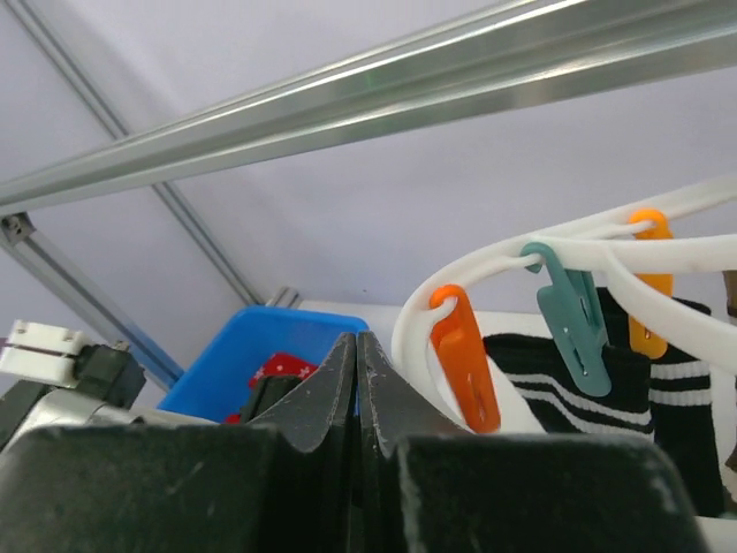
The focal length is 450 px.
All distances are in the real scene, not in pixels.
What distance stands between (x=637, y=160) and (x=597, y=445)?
530 mm

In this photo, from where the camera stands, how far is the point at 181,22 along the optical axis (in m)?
0.60

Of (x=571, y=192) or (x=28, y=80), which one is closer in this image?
(x=571, y=192)

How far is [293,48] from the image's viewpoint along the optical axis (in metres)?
0.55

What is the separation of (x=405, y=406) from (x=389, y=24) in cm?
49.7

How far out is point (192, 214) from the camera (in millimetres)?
910

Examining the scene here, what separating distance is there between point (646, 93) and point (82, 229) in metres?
0.83

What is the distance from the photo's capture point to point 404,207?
25.95 inches

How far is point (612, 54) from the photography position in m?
0.14

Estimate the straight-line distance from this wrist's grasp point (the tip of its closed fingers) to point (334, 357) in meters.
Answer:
0.03

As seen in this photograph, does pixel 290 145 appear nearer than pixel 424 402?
No

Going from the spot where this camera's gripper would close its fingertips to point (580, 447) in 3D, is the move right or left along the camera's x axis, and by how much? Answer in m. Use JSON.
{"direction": "right", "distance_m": 0.020}

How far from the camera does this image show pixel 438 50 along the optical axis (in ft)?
0.52

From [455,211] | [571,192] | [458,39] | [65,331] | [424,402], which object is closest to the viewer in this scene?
[424,402]

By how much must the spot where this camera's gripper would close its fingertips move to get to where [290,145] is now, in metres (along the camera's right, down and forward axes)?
(-0.035, -0.088, 0.077)

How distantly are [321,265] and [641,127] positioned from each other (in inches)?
22.25

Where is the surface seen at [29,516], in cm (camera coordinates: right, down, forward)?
(-2.3, 1.6, 3.0)

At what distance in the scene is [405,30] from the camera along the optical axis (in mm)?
479

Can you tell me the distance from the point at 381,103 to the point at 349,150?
454 mm

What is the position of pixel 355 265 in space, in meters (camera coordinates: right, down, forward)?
(-0.024, -0.027, 0.816)

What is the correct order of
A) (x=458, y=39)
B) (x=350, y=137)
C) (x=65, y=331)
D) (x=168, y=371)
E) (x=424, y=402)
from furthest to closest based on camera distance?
(x=168, y=371)
(x=350, y=137)
(x=458, y=39)
(x=65, y=331)
(x=424, y=402)

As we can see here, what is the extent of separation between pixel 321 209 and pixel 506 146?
1.065 ft

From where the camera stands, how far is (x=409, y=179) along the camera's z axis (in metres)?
0.62

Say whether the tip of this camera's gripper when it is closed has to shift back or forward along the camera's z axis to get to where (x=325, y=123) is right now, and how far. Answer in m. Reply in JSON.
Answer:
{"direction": "forward", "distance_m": 0.060}

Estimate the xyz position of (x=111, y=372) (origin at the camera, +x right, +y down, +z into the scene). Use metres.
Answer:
(-0.067, 0.024, 0.117)

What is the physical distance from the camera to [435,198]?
2.039 feet

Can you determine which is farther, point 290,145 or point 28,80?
point 28,80
